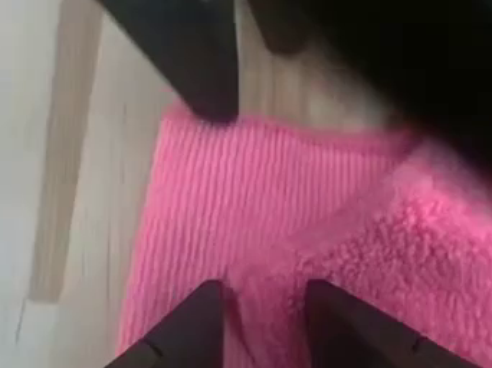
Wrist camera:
TCP correction for the towel located at column 284, row 206: Right by 0.6 centimetres / up by 1.4 centimetres.
tool tip to the towel located at column 284, row 206 along axis: 2.1 centimetres.
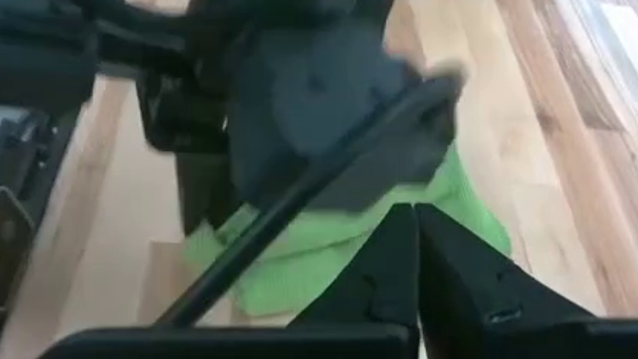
TCP correction for the towel located at column 302, row 261: Left by 4.4 centimetres / down by 10.4 centimetres.
tool tip to the towel located at column 302, row 261 along axis: 13.3 centimetres.
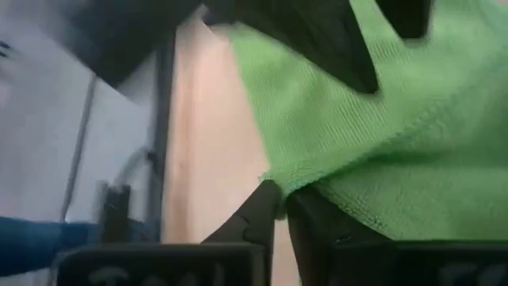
TCP correction for the towel located at column 399, row 152: Right by 6.9 centimetres / up by 0.2 centimetres.
tool tip to the towel located at column 399, row 152 along axis: 3.4 centimetres.
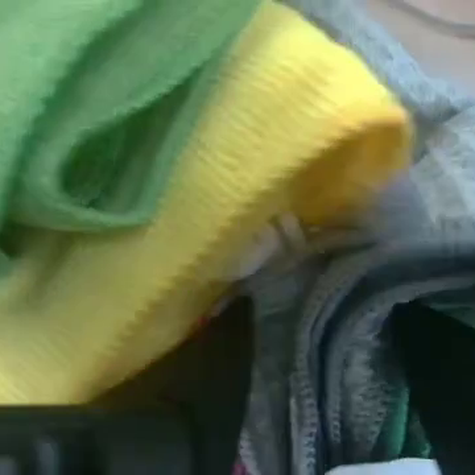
TCP correction for the yellow towel located at column 102, row 297: Left by 4.6 centimetres / up by 1.5 centimetres.
